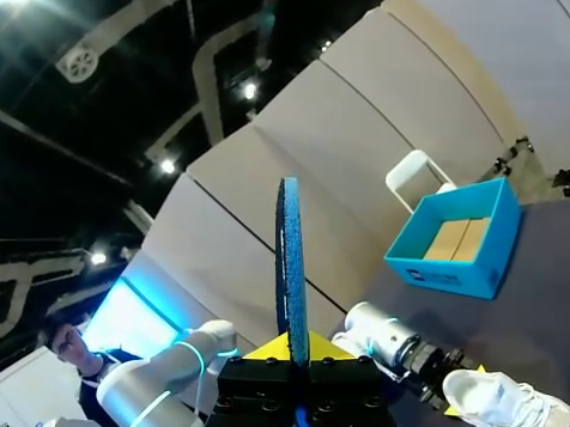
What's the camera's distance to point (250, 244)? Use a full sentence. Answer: The range from the camera to point (250, 244) is 167.7 centimetres.
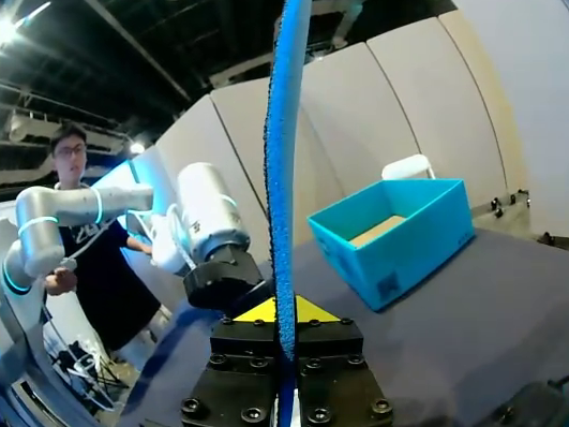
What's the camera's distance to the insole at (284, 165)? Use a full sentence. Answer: The range from the camera to the insole at (284, 165) is 6.8 centimetres.
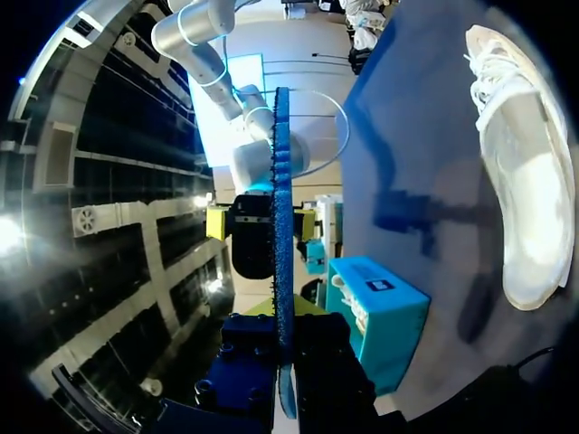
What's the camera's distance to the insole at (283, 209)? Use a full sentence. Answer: The range from the camera to the insole at (283, 209) is 7.6 centimetres.
